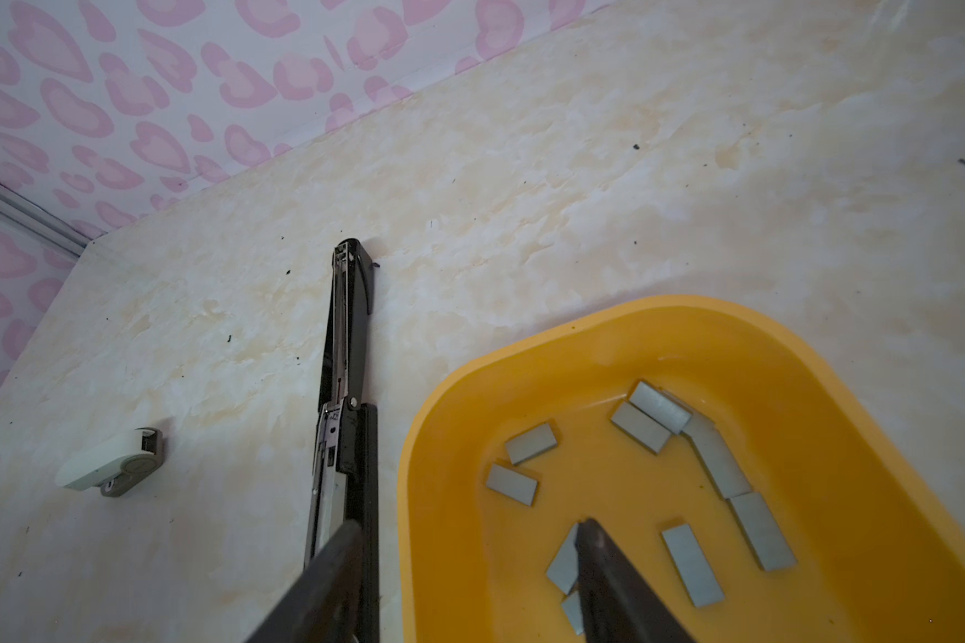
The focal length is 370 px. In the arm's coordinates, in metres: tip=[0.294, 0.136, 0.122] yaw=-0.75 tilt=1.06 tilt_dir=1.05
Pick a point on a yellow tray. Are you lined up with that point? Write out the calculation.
Yellow tray: pixel (887, 588)
Spot straight below the gripper: (546, 554)
Gap right in the picture ≈ 0.115 m
Gap up in the picture ≈ -0.012 m
Picture right, in the arm's axes = (cos(yaw), sin(yaw)) = (cos(-0.75), sin(-0.75)) = (0.732, -0.682)
Picture up, in the arm's axes = (-sin(yaw), cos(yaw)) = (0.682, 0.732)
Move = gap right × picture right + gap up × picture up = 0.115 × (0.732, -0.682) + (-0.012) × (0.682, 0.732) = (0.076, -0.087) m
Target = tip + move = (0.294, 0.136) + (0.076, -0.087) = (0.370, 0.049) m
Distance to move = √(0.076² + (-0.087)²) = 0.116 m
Lined up (within 0.02 m)? 0.116 ≥ 0.02, so no
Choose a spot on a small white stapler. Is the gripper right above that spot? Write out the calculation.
Small white stapler: pixel (111, 468)
Spot straight below the gripper: (546, 554)
Gap right in the picture ≈ -0.337 m
Gap up in the picture ≈ 0.062 m
Picture right, in the arm's axes = (cos(yaw), sin(yaw)) = (cos(-0.75), sin(-0.75)) = (0.732, -0.682)
Picture up, in the arm's axes = (-sin(yaw), cos(yaw)) = (0.682, 0.732)
Move = gap right × picture right + gap up × picture up = -0.337 × (0.732, -0.682) + 0.062 × (0.682, 0.732) = (-0.204, 0.275) m
Target = tip + move = (0.294, 0.136) + (-0.204, 0.275) = (0.090, 0.411) m
Distance to move = √((-0.204)² + 0.275²) = 0.342 m
Lined up (within 0.02 m)? 0.342 ≥ 0.02, so no
